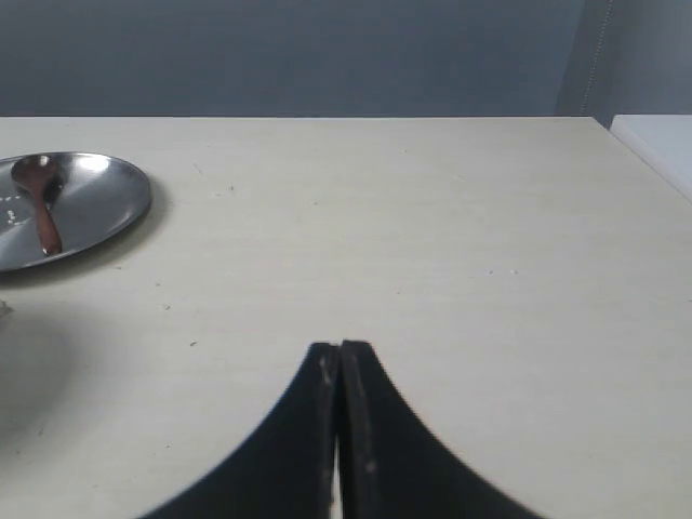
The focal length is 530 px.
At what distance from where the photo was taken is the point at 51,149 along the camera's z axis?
0.575m

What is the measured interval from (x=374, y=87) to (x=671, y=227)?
1.856 ft

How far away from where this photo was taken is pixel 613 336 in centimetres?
36.6

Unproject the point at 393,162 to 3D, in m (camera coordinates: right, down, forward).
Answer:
(0.052, -0.080, 0.571)

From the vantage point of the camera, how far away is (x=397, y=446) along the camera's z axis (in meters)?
0.076

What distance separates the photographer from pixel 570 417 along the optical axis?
31.2 centimetres

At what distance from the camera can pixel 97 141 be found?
0.595m

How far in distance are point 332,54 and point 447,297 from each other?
0.609 m

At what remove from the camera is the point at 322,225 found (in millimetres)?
469

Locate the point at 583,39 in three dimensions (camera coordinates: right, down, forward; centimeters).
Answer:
(40.8, -33.8, 91.8)

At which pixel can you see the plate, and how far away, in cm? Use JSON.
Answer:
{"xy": [120, 195], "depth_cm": 48.8}

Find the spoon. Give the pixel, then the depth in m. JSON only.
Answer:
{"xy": [43, 207], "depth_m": 0.466}

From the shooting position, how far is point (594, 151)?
60.2 centimetres

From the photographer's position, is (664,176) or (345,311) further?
(664,176)

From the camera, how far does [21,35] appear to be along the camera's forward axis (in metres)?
0.813

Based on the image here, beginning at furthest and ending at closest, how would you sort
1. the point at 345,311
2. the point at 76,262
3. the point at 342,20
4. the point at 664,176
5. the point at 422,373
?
the point at 342,20 > the point at 664,176 > the point at 76,262 > the point at 345,311 > the point at 422,373

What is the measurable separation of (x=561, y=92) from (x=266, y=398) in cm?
86.3

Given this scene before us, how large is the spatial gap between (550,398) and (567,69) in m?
0.783

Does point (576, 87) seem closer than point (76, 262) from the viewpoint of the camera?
No
